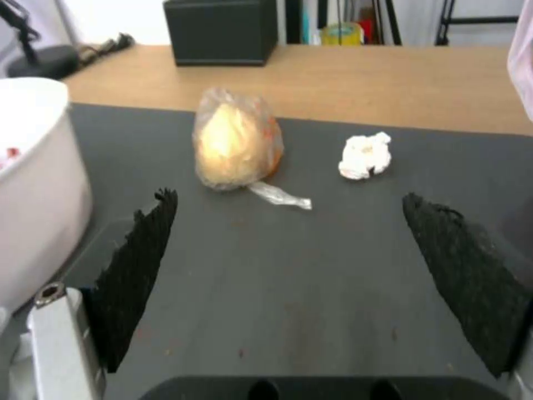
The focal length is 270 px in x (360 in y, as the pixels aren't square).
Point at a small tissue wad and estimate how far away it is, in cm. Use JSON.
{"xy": [366, 155], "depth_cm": 28.6}
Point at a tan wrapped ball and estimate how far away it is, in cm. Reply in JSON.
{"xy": [237, 139], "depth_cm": 27.4}
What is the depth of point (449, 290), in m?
0.092
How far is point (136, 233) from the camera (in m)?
0.087
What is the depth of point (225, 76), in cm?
51.7
